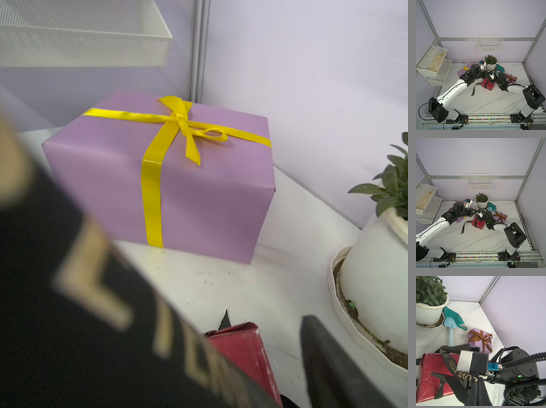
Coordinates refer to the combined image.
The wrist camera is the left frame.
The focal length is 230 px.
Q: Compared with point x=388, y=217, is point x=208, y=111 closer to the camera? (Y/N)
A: N
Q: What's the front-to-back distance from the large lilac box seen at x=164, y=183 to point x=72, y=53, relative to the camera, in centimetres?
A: 14.7
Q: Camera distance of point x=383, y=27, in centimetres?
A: 30.2
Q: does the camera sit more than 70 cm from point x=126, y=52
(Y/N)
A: N
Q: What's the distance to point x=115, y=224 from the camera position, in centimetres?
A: 30.3
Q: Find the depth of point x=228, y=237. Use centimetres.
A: 28.1
